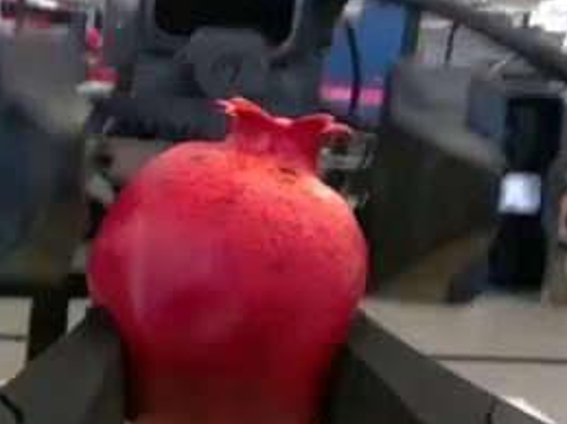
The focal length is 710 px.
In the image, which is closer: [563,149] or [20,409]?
[20,409]

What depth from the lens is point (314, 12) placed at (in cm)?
20.9

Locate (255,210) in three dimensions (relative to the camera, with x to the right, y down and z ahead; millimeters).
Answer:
(-4, 0, 88)

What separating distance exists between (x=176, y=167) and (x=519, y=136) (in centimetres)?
13.3

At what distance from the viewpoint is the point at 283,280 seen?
87mm

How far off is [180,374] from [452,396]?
3.1 cm

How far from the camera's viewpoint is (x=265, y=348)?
0.288 feet

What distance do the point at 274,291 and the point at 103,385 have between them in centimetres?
2.3

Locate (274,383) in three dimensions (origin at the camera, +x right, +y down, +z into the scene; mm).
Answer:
(-1, 21, 90)

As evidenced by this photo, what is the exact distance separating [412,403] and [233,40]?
0.142 meters

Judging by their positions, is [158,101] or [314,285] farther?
[158,101]

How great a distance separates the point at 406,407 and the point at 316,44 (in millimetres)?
151

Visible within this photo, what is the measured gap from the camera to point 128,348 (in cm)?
9.0

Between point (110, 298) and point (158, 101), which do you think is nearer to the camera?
point (110, 298)

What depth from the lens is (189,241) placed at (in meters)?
0.086

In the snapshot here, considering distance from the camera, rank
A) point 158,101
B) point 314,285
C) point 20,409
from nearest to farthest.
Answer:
1. point 20,409
2. point 314,285
3. point 158,101

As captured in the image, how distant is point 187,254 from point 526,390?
335.3cm

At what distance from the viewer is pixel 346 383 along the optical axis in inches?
3.66

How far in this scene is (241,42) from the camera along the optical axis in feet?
0.653

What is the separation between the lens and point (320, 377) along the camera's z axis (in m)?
0.093

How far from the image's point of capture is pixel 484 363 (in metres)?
3.389

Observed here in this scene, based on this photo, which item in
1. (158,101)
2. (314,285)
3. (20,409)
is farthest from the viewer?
(158,101)

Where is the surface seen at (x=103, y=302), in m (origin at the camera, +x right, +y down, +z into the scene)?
(-0.024, 0.012, 0.092)
